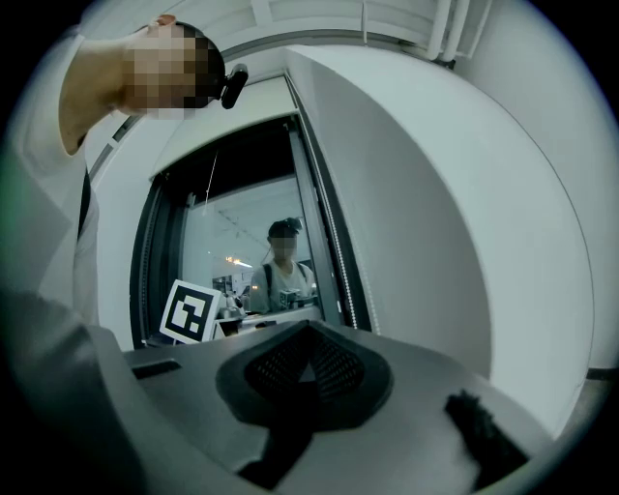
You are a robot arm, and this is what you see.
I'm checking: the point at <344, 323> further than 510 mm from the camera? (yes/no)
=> no
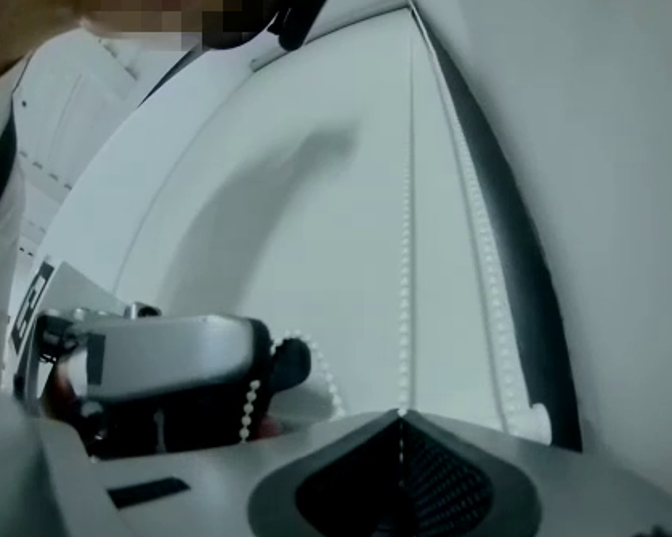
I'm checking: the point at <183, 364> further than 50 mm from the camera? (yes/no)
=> yes
